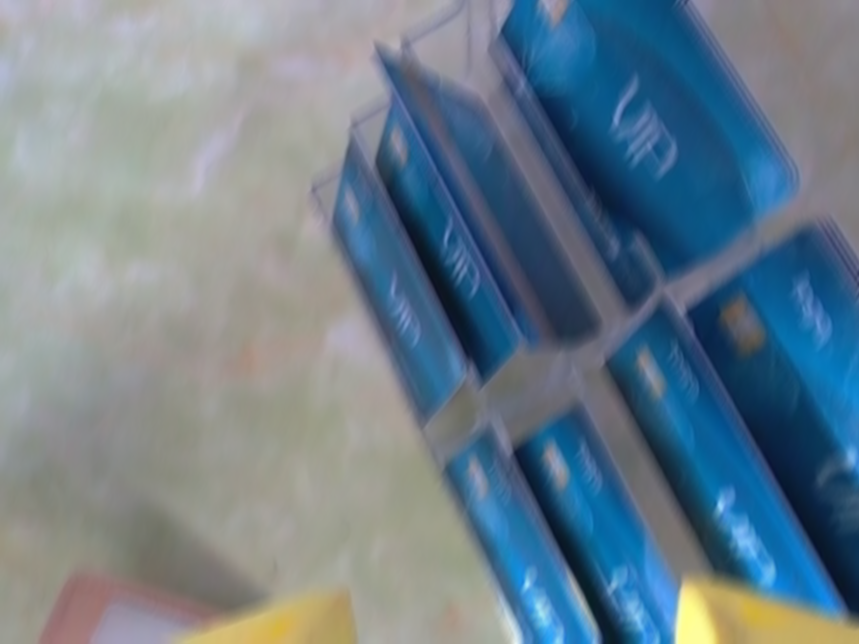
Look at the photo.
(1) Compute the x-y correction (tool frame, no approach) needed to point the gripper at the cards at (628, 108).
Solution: Move the gripper 0.028 m to the right and 0.058 m up.
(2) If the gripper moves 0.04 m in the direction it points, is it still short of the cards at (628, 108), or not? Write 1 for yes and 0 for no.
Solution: 1
